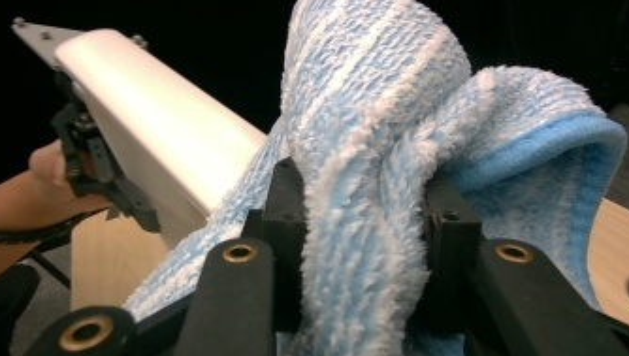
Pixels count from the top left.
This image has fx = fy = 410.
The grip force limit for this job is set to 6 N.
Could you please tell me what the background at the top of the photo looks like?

Dark, almost black.

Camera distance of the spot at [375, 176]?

0.081 m

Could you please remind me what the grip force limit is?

6 N.

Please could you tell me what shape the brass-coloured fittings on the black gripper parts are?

They are round, like small rings with a hole in the middle.

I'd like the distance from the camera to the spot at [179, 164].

0.154 m

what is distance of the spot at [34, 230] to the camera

0.389 m

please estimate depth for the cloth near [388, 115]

0.082 m

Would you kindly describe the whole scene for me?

A black gripper is holding a fluffy blue and white striped towel close to the camera. Behind it on the left is a long white object with a black mechanism beside it, and a person's hand is there too. Some pale wood-coloured surfaces are visible, and the background is very dark.

